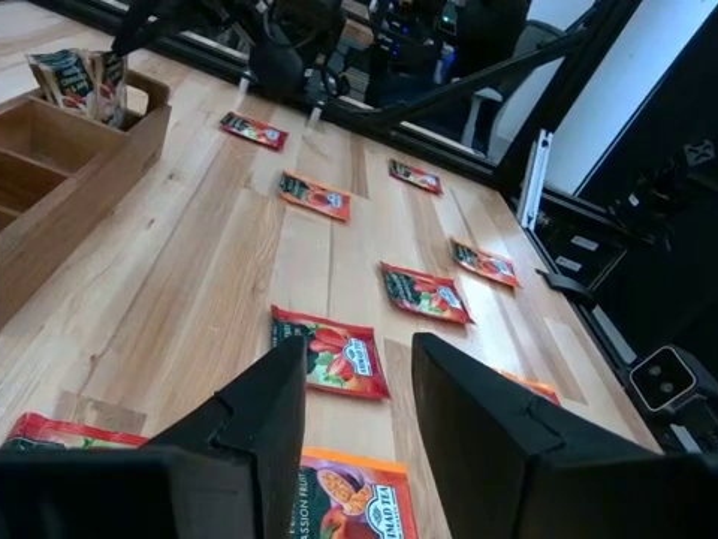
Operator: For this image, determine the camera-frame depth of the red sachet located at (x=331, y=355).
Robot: The z-distance from the camera to the red sachet located at (x=331, y=355) is 30.5 centimeters.
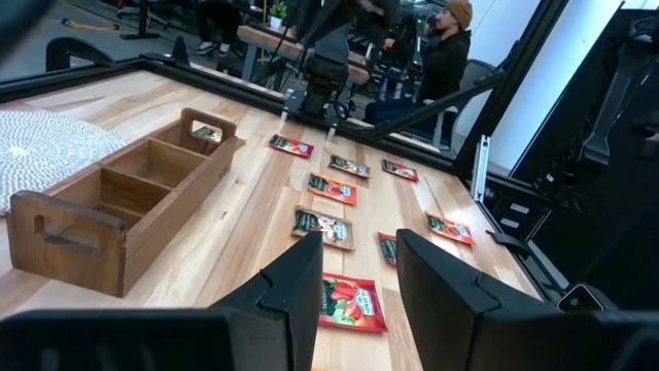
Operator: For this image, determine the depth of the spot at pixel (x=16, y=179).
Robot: The z-distance from the camera to the spot at pixel (x=16, y=179) is 29.8 centimeters.
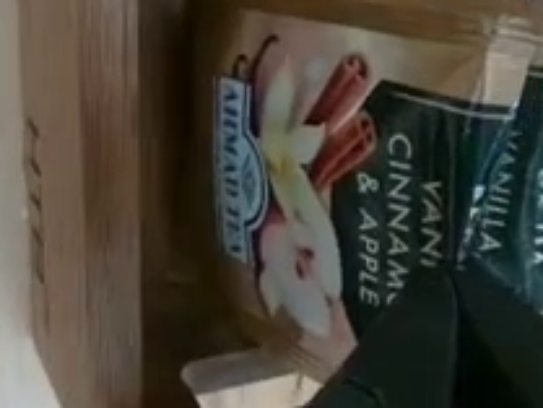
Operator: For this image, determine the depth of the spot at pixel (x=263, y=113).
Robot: The z-distance from the camera to the spot at pixel (x=263, y=113) is 14.8 centimeters.
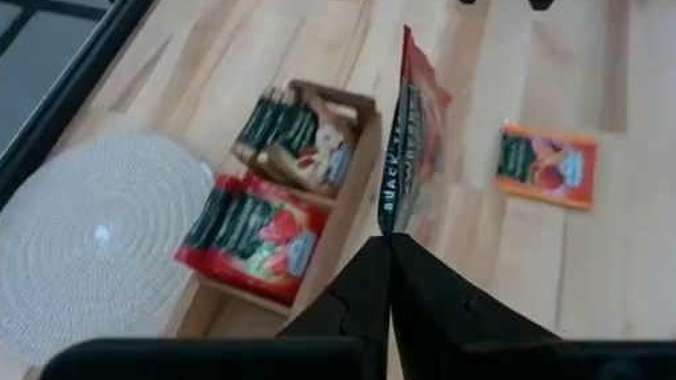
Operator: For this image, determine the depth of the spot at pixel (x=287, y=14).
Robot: The z-distance from the camera to the spot at pixel (x=287, y=14) is 45.2 centimeters.
